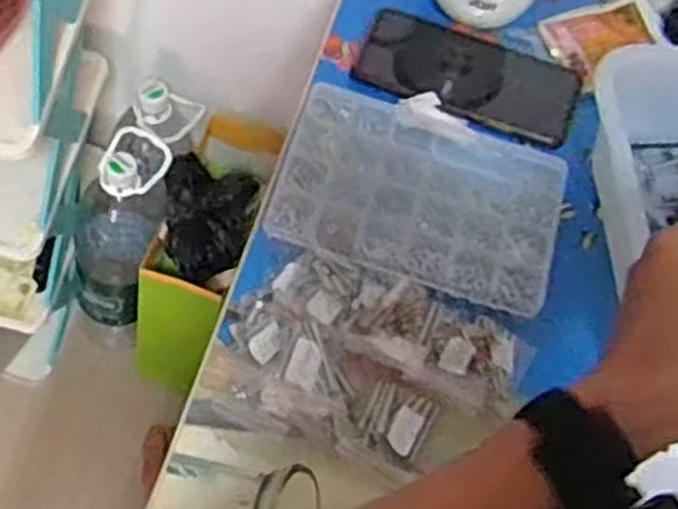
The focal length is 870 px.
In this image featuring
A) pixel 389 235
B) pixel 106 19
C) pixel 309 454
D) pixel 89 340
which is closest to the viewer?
pixel 309 454

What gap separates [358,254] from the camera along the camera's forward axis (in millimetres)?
598

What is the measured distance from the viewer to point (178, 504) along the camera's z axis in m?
0.485

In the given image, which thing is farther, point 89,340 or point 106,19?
point 89,340

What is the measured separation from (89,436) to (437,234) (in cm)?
60.4

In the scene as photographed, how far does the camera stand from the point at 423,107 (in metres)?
0.681

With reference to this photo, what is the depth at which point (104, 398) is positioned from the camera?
1.059m

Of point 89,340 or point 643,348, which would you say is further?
point 89,340

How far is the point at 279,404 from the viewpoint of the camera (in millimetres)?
517

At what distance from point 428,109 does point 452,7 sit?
0.340 feet

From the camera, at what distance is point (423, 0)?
2.475 ft

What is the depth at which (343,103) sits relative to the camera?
2.164ft

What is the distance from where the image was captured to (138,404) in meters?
1.082

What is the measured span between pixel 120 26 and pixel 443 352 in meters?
0.588

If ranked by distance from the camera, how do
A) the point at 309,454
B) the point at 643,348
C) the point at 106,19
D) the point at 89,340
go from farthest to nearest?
the point at 89,340, the point at 106,19, the point at 309,454, the point at 643,348

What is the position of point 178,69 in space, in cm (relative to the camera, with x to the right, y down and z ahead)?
(-18.4, -20.7, 98.6)

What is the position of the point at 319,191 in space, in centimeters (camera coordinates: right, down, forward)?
(-1.6, -4.2, 61.9)

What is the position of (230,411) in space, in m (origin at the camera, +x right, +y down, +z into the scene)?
(-0.067, 0.095, 0.516)

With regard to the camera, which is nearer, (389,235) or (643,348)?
(643,348)

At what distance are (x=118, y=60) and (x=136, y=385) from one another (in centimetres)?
40.1

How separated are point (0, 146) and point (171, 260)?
0.281 metres

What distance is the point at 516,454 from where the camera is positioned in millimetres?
381

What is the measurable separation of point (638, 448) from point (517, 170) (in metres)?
0.308
